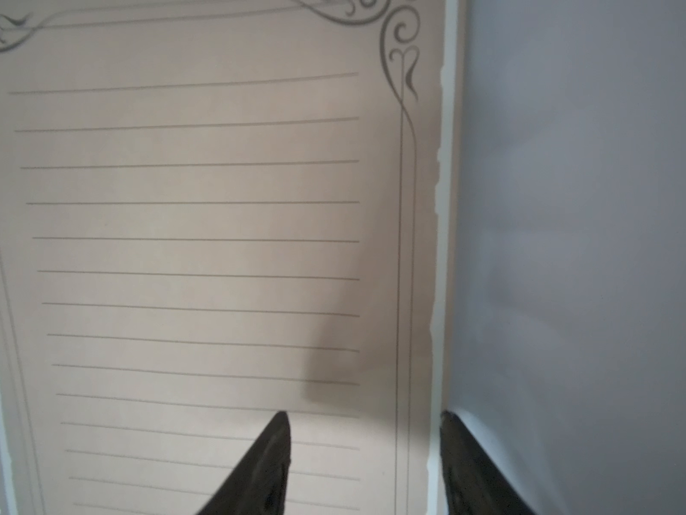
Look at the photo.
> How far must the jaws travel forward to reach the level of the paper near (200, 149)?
39 mm
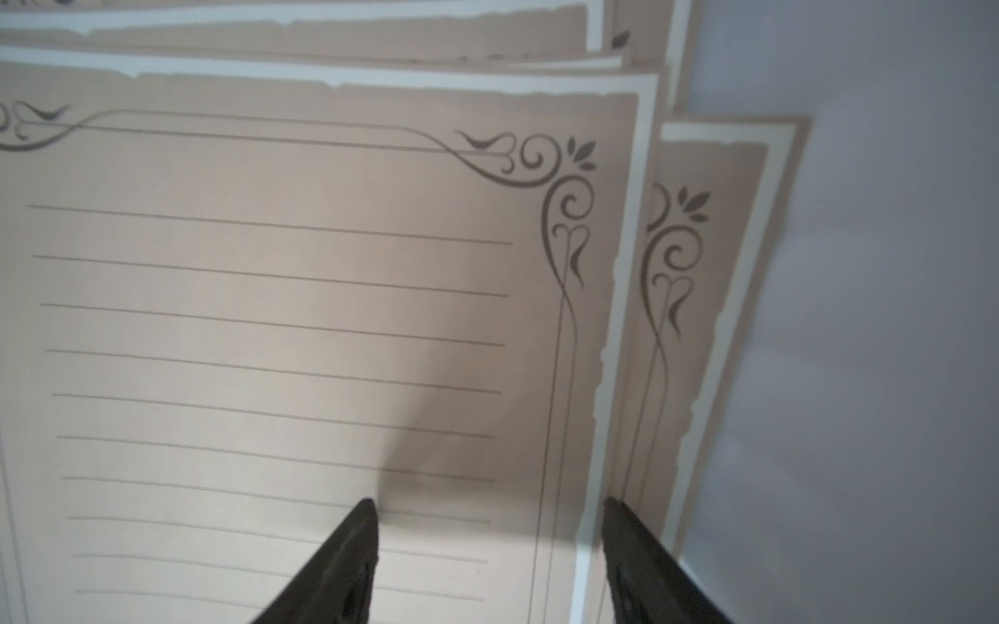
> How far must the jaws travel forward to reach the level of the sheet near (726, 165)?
19 mm
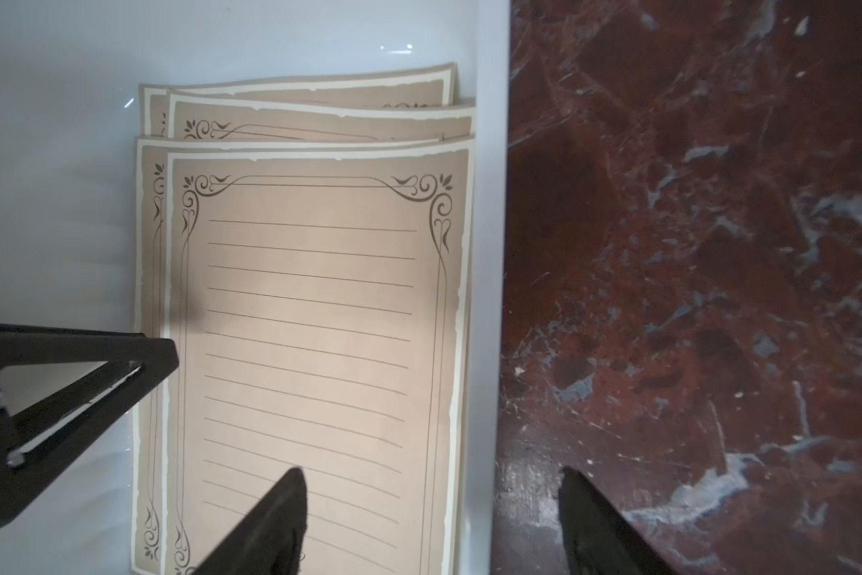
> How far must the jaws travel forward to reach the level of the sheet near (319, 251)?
102 mm
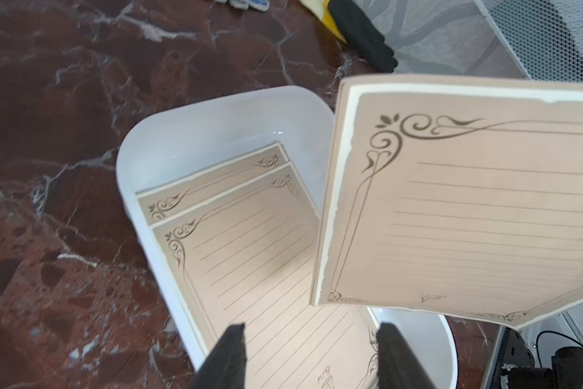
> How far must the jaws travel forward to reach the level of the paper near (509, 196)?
57 mm
